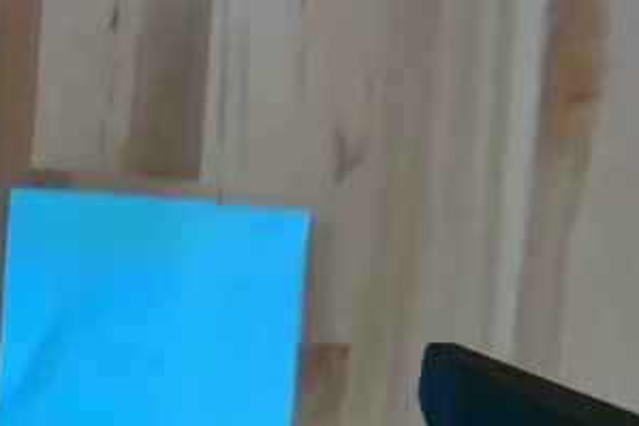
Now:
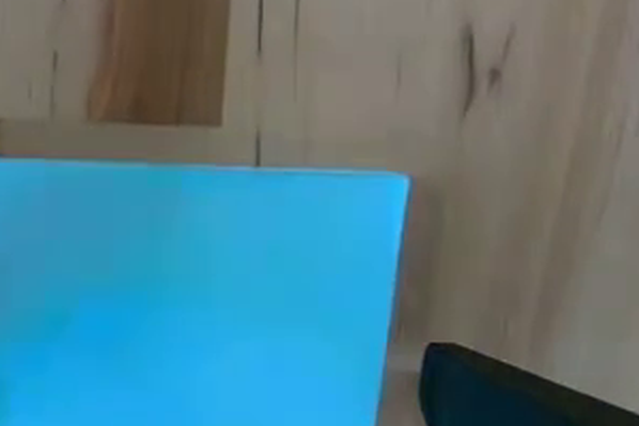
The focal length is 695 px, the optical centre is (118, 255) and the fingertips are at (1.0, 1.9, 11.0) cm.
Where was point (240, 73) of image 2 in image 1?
[210, 149]
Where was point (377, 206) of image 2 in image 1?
[290, 231]
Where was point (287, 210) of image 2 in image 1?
[237, 227]
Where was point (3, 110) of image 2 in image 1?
[70, 165]
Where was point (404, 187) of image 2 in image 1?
[308, 219]
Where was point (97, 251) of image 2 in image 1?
[125, 246]
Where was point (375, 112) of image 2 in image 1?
[288, 177]
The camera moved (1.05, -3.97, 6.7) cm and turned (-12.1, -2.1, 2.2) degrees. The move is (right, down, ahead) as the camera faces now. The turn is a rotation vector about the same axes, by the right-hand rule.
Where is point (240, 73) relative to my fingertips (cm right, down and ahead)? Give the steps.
Same point in image 1: (210, 149)
Lens distortion: small
With the camera's turn undone = (210, 149) rotated by (12.1, 2.1, -2.2) degrees = (235, -14)
Parallax in y = -14 - 73 = -87 px
Pixels from centre = -14 - 255 = -269 px
Depth = (focal length · move down - pixels from centre · move ahead) / parallax = (695 · (-3.97) - (-269) · 6.7) / (-87) = (-2759.15 - (-1802.3)) / (-87) = -956.85 / (-87) = 11.0 cm
Right of the camera = (x - centre x) · depth / focal length = (240 - 118) · 11.0 / 695 = 1.9 cm
Down from the camera = (y - centre y) · depth / focal length = (73 - 255) · 11.0 / 695 = -2.9 cm
From the fingertips = (right, down, depth) - fingertips = (1.9, -2.9, 11.0) - (1.0, 1.9, 11.0) = (0.9, -4.8, 0.0) cm
Between the fingers? no
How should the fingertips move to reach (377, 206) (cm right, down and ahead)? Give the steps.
Same point in image 1: (290, 231)
Lens distortion: small
With the camera's turn undone = (290, 231) rotated by (12.1, 2.1, -2.2) degrees = (319, 72)
Parallax in y = 72 - 206 = -134 px
Pixels from centre = 72 - 255 = -183 px
Depth = (focal length · move down - pixels from centre · move ahead) / parallax = (695 · (-3.97) - (-183) · 6.7) / (-134) = (-2759.15 - (-1226.1)) / (-134) = -1533.05 / (-134) = 11.4 cm
Right of the camera = (x - centre x) · depth / focal length = (377 - 118) · 11.4 / 695 = 4.2 cm
Down from the camera = (y - centre y) · depth / focal length = (206 - 255) · 11.4 / 695 = -0.8 cm
From the fingertips = (right, down, depth) - fingertips = (4.2, -0.8, 11.4) - (1.0, 1.9, 11.0) = (3.2, -2.7, 0.4) cm
Between the fingers? no
